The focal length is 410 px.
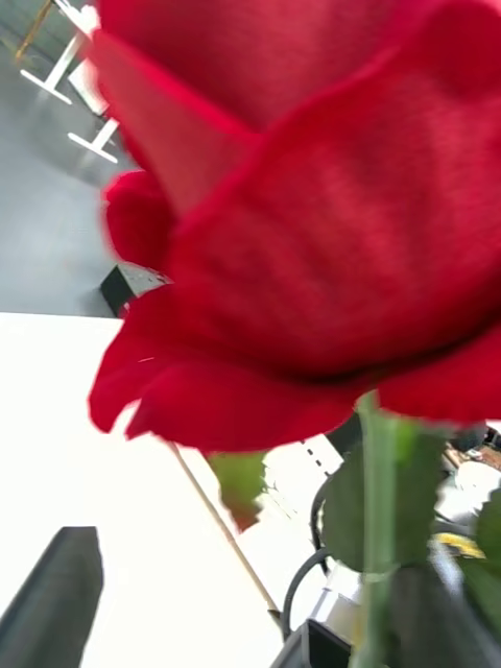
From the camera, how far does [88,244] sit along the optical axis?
2953 mm

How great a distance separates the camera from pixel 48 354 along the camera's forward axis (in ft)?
1.870

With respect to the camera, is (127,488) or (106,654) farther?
(127,488)

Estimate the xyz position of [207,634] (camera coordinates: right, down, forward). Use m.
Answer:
(-0.045, 0.327, 0.440)

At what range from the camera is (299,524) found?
2.339 feet

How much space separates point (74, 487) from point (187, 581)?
0.556ft

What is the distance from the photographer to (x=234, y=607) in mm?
490

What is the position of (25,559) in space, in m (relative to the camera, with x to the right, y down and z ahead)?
(-0.201, 0.204, 0.365)

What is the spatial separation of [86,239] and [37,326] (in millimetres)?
2631

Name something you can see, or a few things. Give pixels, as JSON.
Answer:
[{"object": "green stem", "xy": [377, 522]}]

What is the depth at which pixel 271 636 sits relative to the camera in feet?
1.639

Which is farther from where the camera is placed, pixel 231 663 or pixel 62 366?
pixel 62 366

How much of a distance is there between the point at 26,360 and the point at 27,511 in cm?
20.9

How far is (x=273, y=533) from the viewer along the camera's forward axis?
2.110 feet

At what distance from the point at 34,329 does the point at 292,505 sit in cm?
52.3

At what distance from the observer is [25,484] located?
41.4 centimetres

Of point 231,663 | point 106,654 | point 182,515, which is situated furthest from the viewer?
point 182,515

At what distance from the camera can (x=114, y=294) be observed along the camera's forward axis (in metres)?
2.507
